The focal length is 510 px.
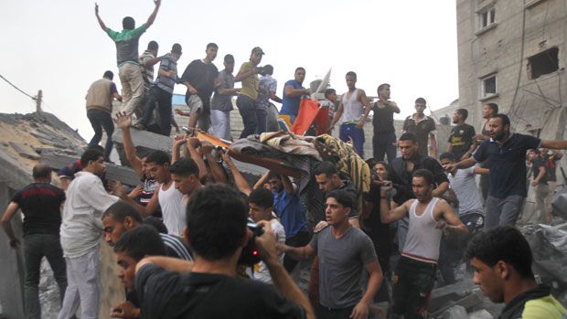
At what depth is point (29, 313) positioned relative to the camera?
19.0 ft

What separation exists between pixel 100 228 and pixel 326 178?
2.25 meters

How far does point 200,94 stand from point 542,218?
7.49m

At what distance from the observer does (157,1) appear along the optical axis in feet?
24.8

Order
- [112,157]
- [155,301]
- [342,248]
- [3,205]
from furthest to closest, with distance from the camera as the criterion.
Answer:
1. [112,157]
2. [3,205]
3. [342,248]
4. [155,301]

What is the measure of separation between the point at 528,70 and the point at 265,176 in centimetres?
1234

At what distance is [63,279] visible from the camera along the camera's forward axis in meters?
5.92

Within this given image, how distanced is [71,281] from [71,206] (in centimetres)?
78

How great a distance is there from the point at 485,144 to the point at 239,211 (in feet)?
15.6

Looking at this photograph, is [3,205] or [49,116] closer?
[3,205]

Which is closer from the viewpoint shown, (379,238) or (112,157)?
(379,238)

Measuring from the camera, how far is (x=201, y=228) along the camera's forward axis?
5.56 feet

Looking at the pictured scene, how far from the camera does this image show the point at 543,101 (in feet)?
47.3

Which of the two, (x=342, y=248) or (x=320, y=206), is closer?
(x=342, y=248)

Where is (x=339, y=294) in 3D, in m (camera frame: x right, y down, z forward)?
(0.45, 1.07, 4.00)

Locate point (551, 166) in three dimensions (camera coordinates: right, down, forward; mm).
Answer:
(5550, 151, 10461)

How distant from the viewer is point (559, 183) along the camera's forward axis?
39.9 ft

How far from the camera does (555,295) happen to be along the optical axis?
5.99m

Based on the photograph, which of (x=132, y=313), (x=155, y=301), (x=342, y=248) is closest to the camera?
(x=155, y=301)

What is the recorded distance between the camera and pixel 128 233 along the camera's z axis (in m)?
2.52

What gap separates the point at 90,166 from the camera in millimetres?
5086

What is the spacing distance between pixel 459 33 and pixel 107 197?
656 inches

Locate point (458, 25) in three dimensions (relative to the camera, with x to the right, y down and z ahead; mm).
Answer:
(6442, -4945, 18609)
